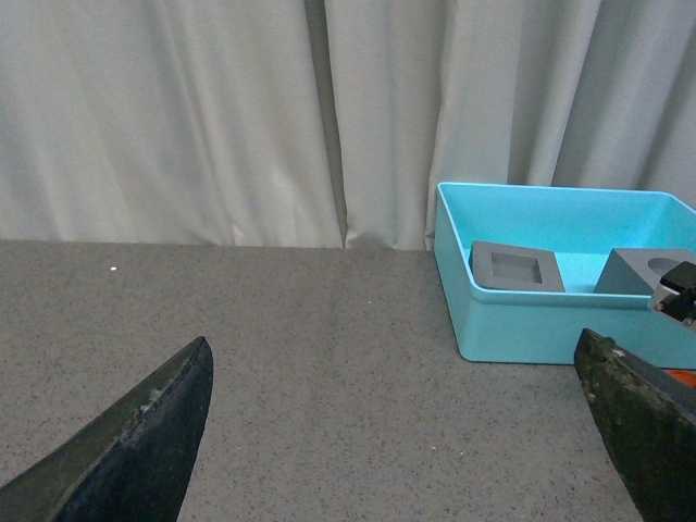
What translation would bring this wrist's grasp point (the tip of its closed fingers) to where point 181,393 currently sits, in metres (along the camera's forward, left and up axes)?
(-0.020, 0.042, -0.005)

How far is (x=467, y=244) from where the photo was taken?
2.098 ft

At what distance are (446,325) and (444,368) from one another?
0.223 ft

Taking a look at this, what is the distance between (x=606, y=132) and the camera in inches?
22.24

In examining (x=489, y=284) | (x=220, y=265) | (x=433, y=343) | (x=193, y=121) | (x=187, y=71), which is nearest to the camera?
(x=489, y=284)

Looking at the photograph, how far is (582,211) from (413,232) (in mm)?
238

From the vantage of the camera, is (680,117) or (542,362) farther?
(680,117)

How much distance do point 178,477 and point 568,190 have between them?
0.631m

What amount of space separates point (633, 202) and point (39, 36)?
2.550 feet

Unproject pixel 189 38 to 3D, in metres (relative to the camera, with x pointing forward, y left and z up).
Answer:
(0.487, 0.179, 0.260)

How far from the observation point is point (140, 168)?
568 mm

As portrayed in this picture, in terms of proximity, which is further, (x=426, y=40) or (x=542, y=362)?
(x=426, y=40)

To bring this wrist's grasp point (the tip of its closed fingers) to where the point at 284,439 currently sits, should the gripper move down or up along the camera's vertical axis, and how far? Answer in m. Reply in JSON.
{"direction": "down", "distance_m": 0.132}

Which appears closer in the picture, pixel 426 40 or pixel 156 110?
pixel 426 40

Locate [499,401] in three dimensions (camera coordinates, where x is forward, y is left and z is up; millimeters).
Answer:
(417, -147, -129)

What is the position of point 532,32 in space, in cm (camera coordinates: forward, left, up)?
(49.2, -21.1, 26.9)

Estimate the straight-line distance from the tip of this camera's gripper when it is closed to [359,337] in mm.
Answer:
390

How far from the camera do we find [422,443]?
14.91 inches

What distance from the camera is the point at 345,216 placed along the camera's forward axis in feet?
2.039

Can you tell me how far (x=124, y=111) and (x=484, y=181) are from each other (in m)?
0.470

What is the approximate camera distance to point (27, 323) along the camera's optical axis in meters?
0.493

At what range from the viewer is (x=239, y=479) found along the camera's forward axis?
349mm

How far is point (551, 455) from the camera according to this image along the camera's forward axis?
14.63 inches

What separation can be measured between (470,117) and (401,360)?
30.6cm

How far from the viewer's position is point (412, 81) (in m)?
0.523

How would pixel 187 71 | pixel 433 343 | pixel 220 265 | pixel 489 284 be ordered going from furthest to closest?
1. pixel 220 265
2. pixel 187 71
3. pixel 433 343
4. pixel 489 284

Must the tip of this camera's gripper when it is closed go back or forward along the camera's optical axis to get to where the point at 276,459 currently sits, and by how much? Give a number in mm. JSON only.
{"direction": "forward", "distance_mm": 262}
